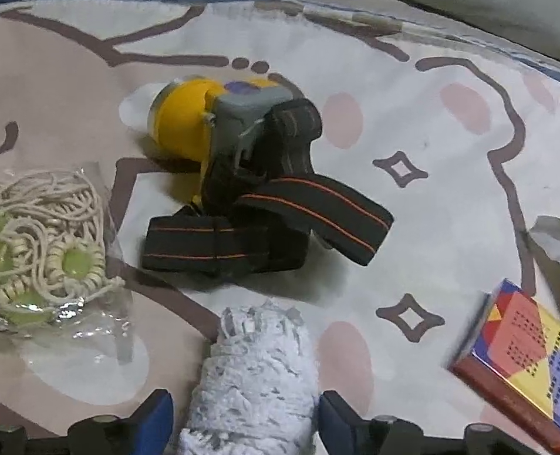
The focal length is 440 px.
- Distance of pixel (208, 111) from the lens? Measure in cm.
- roughly 20.0 centimetres
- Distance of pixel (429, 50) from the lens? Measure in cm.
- roughly 33.7 centimetres
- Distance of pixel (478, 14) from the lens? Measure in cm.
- roughly 48.7 centimetres
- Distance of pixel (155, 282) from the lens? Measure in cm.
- roughly 20.1 centimetres
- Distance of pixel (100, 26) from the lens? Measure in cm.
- roughly 30.5 centimetres
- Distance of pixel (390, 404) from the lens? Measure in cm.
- roughly 18.0 centimetres
